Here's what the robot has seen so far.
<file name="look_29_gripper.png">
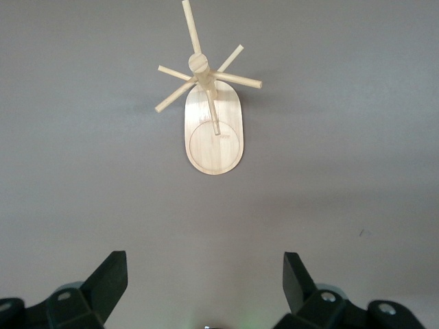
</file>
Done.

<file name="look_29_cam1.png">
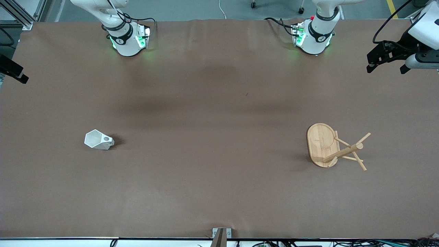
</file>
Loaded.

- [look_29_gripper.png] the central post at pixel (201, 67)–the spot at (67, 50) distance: 463 mm
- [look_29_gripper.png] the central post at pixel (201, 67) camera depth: 332 mm
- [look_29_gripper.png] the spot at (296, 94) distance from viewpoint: 619 mm
